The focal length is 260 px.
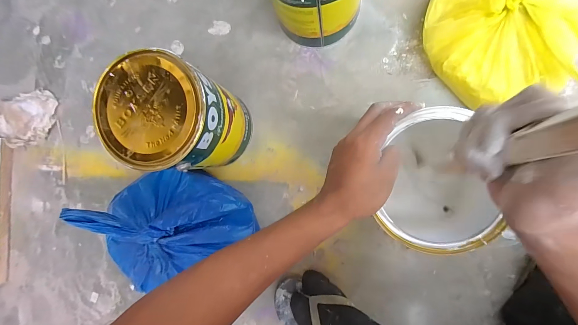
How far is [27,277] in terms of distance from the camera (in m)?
0.657

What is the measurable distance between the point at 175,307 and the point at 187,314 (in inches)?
0.50

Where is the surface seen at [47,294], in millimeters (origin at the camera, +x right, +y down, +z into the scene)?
(-600, 329, 649)

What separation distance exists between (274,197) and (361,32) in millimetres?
366

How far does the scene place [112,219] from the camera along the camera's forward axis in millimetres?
394

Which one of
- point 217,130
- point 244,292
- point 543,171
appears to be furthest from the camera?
point 217,130

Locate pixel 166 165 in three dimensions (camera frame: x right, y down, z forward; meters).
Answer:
(-0.162, 0.004, 0.346)

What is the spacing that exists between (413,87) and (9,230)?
39.05 inches

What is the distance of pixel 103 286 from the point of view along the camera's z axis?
24.05 inches

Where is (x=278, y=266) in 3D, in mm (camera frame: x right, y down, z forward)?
(-11, 105, 264)

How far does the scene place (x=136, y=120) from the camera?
1.158 feet

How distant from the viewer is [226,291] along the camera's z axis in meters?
0.240

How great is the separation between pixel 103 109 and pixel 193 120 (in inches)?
5.18

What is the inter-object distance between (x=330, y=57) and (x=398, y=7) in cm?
15.4

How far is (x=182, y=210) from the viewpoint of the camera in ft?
1.443

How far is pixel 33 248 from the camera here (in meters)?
0.657

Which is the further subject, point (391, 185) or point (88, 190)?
point (88, 190)

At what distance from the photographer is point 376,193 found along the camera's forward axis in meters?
0.280

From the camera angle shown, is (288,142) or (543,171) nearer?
(543,171)

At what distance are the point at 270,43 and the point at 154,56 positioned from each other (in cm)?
26.1

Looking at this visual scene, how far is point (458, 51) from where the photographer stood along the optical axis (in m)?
0.409

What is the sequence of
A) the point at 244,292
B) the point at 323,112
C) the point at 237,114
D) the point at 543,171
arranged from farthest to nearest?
the point at 323,112, the point at 237,114, the point at 244,292, the point at 543,171

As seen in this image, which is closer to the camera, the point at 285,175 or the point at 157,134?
the point at 157,134
